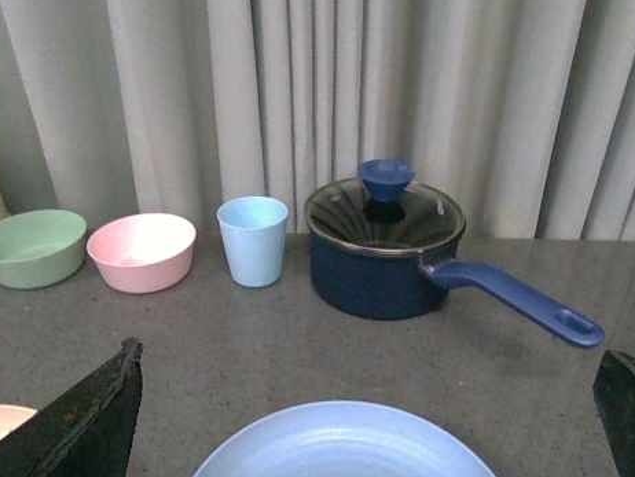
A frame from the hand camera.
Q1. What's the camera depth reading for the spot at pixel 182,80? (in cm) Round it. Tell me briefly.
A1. Somewhere near 63cm.

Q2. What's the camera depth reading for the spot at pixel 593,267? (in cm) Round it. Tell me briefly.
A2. Somewhere near 65cm.

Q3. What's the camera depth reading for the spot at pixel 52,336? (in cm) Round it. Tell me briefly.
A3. Somewhere near 52cm.

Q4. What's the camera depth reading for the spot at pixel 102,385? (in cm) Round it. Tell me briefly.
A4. Somewhere near 8cm.

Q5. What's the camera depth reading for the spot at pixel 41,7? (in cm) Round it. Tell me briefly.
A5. Somewhere near 57cm.

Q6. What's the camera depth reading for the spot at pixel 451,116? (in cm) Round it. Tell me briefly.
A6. Somewhere near 62cm.

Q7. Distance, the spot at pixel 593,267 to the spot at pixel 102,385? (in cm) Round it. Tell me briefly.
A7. Around 67cm, point to point.

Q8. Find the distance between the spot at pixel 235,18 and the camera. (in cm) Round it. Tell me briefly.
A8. I'd estimate 56cm.

